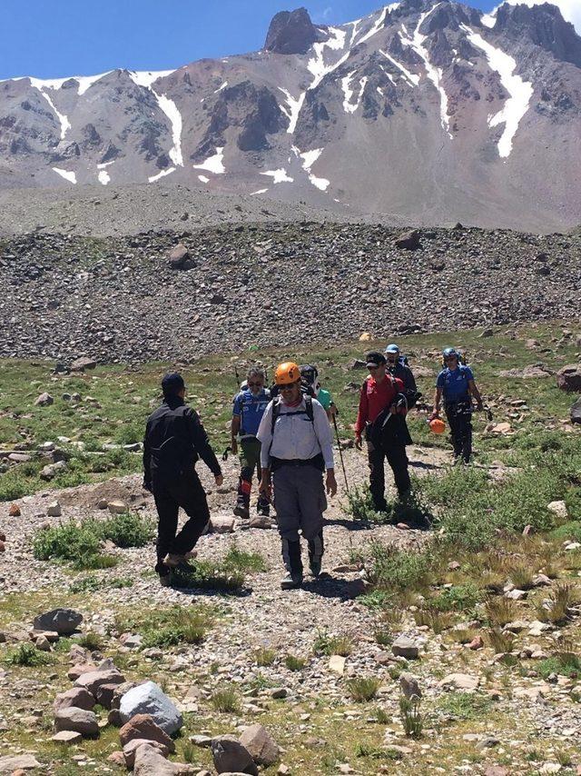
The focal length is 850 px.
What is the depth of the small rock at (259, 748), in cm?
511.3
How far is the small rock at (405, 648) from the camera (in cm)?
676.6
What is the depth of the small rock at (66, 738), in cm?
524.2
